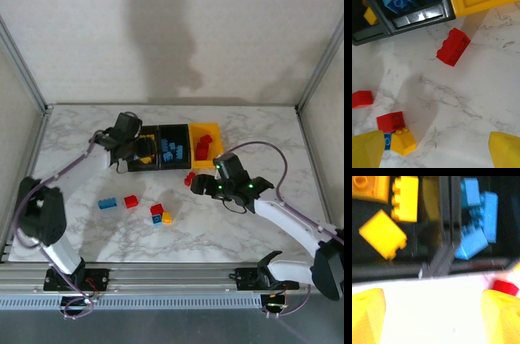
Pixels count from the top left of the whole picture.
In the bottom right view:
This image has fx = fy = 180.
Operator: Tell me the sideways offset of the containers at (x=444, y=247) relative to the end effector. Answer in millimeters.
Robot: right by 9 millimeters
Operator: Along the line the hand is pointing, how far ahead of the fingertips does the containers at (x=444, y=247) lie, in millimeters?
Robot: 75 millimeters
